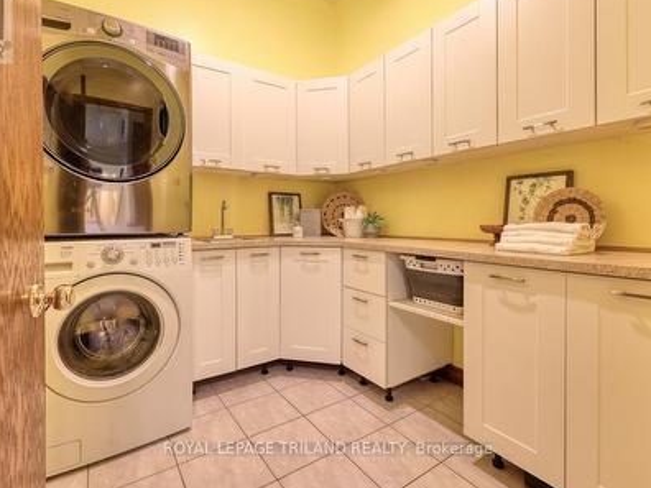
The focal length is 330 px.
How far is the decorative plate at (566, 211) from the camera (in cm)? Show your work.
Edge pixels: (536, 203), (606, 224)
True span ≈ 32.9 cm
Apparent span = √((606 - 536)² + (224 - 203)²) = 73 px
Depth = focal length · true span / apparent span = 330 · 32.9 / 73 = 148.7 cm
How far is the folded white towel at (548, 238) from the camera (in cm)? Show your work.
Edge pixels: (506, 237), (591, 239)
True span ≈ 33.2 cm
Apparent span = √((591 - 506)² + (239 - 237)²) = 85 px
Depth = focal length · true span / apparent span = 330 · 33.2 / 85 = 128.9 cm
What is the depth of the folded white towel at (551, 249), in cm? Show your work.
Edge pixels: (495, 247), (594, 250)
True span ≈ 38.6 cm
Apparent span = √((594 - 495)² + (250 - 247)²) = 99 px
Depth = focal length · true span / apparent span = 330 · 38.6 / 99 = 128.7 cm
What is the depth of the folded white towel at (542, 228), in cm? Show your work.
Edge pixels: (504, 226), (590, 228)
True span ≈ 33.2 cm
Apparent span = √((590 - 504)² + (228 - 226)²) = 86 px
Depth = focal length · true span / apparent span = 330 · 33.2 / 86 = 127.4 cm
